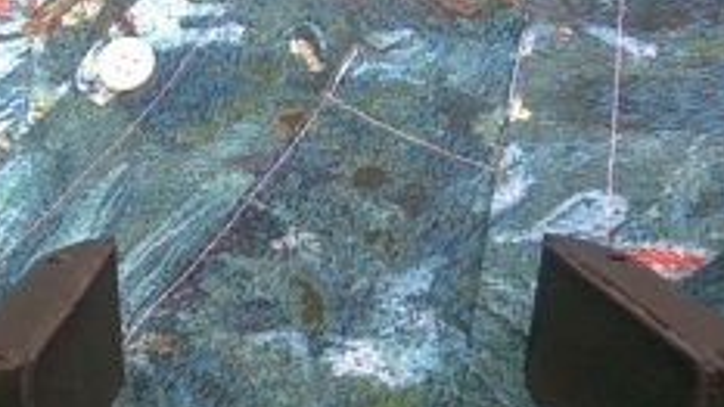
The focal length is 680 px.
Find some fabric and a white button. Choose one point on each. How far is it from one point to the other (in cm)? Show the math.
Fabric: pixel (486, 60), depth ≈ 14.4 cm
White button: pixel (125, 63), depth ≈ 15.5 cm
Offset across the image ≈ 7.9 cm
Depth offset = 15.5 − 14.4 = 1.1 cm
Distance = √(offset across the image² + depth offset²) = √(7.9² + 1.1²) = 8.0 cm
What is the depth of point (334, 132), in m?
0.140
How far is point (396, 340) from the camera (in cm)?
11.3
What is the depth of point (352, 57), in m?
0.151
